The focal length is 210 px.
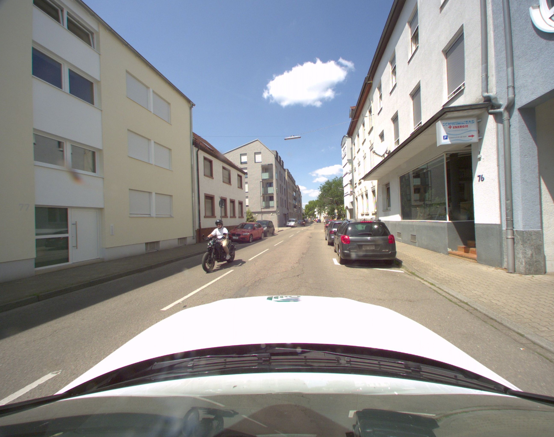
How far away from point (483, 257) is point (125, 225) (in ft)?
42.4

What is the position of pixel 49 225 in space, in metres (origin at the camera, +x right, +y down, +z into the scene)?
(-7.70, 0.26, 6.90)

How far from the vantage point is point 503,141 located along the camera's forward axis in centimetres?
479

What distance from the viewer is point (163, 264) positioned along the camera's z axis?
7.52m

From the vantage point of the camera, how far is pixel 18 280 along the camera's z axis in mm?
5458

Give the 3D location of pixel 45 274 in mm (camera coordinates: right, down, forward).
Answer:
(-6622, 1603, 5837)

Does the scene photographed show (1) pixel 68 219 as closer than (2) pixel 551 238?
No

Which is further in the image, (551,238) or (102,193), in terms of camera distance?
(102,193)

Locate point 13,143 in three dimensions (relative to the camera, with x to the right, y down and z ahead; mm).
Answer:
(-7670, -2102, 5953)

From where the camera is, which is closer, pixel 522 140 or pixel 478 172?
pixel 522 140

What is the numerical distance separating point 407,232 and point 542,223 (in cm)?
538

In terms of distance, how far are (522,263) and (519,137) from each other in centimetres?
278

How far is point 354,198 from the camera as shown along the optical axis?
24.5 metres

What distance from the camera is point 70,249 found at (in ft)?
24.3

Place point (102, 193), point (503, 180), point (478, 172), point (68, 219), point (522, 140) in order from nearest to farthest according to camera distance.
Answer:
1. point (522, 140)
2. point (503, 180)
3. point (478, 172)
4. point (68, 219)
5. point (102, 193)

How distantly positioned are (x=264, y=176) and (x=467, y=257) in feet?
122

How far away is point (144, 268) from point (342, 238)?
6609mm

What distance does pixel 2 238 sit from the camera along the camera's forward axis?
5688 mm

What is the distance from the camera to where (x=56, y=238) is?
7100 millimetres

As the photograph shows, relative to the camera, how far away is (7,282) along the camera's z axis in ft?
16.7

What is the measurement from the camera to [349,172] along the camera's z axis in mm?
27002

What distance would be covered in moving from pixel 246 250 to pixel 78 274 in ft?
19.9

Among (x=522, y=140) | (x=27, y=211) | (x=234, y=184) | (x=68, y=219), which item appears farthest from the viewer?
(x=234, y=184)
